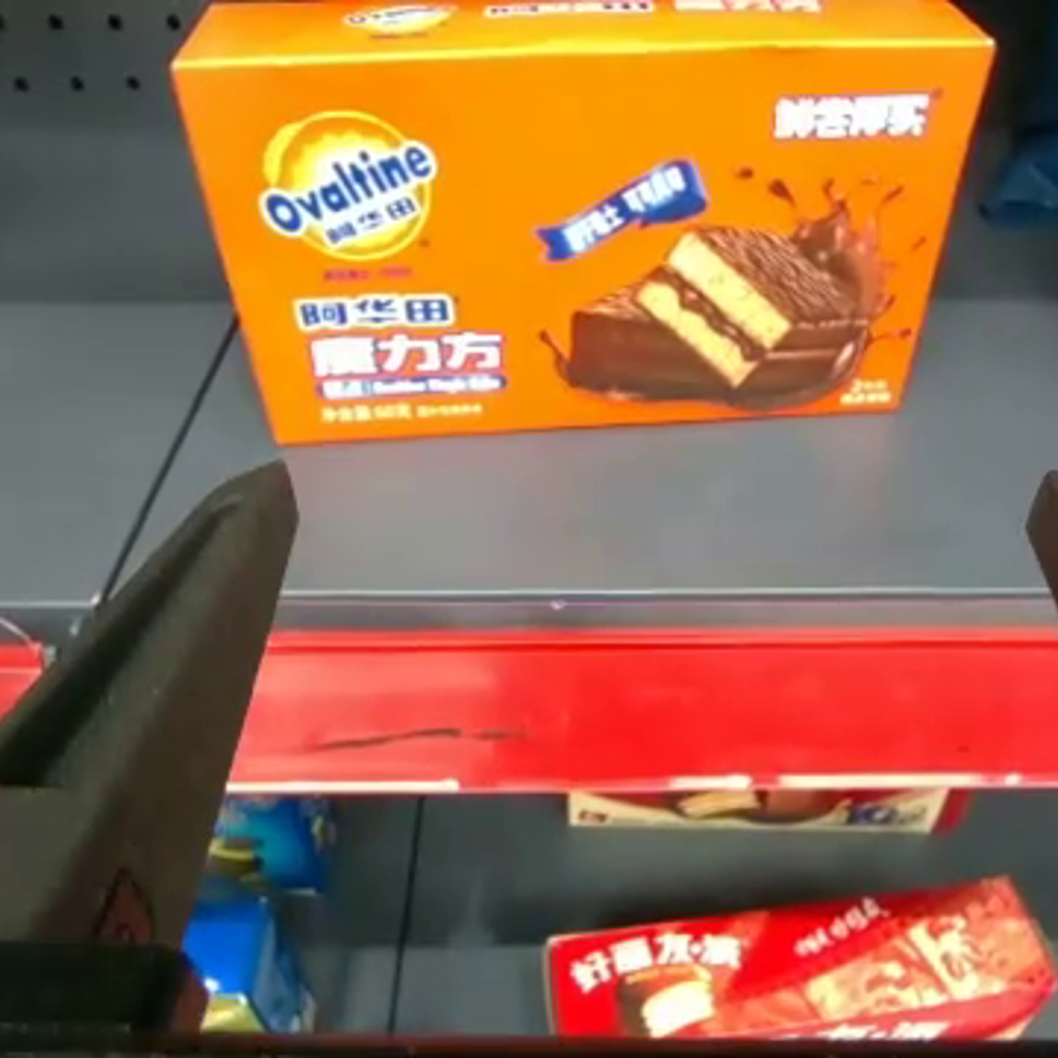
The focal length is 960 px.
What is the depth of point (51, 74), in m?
0.42
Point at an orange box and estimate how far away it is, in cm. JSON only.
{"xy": [580, 204], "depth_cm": 23.4}
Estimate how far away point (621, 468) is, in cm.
26.9
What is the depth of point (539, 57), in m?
0.21
